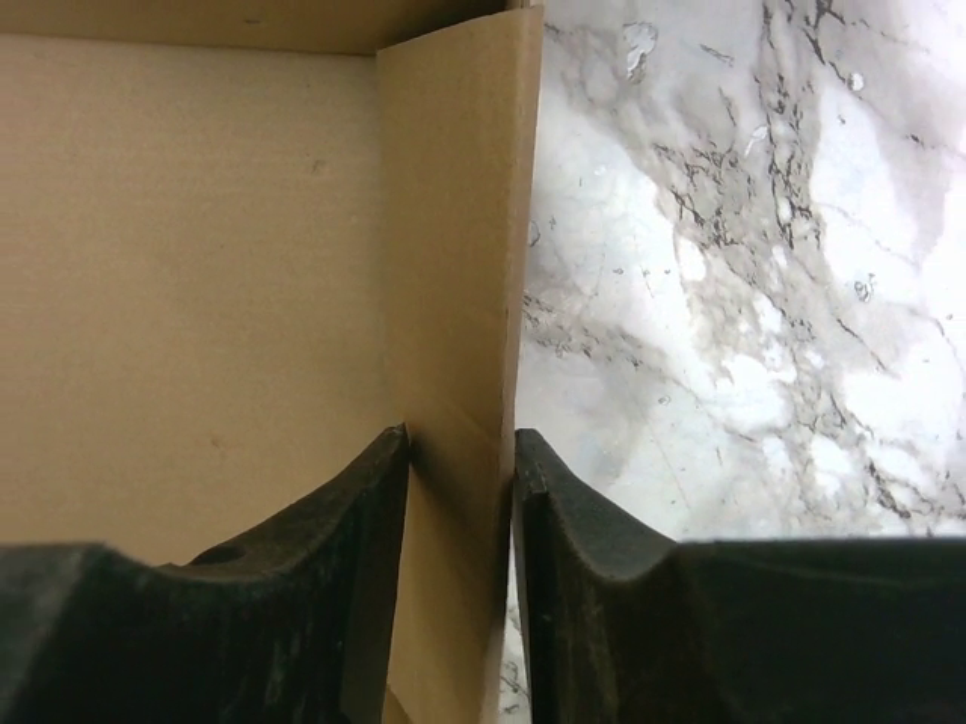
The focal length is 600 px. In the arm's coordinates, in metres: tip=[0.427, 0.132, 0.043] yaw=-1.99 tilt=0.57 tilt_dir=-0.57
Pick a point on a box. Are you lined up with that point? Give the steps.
Box: pixel (266, 211)
Where the gripper would land: (458, 437)
Error right in the image ≈ -0.046 m
Error up in the image ≈ 0.054 m
Image right, in the arm's axes = (cos(yaw), sin(yaw)) = (cos(-1.99), sin(-1.99)) = (-0.407, -0.913)
Image up, in the arm's axes = (-sin(yaw), cos(yaw)) = (0.913, -0.407)
Move = error right × image right + error up × image up = -0.046 × (-0.407, -0.913) + 0.054 × (0.913, -0.407) = (0.068, 0.020) m
New position = tip + move = (0.427, 0.132) + (0.068, 0.020) = (0.495, 0.152) m
Length of the move = √(0.068² + 0.020²) = 0.071 m
Lined up (within 0.02 m)? 0.071 ≥ 0.02, so no
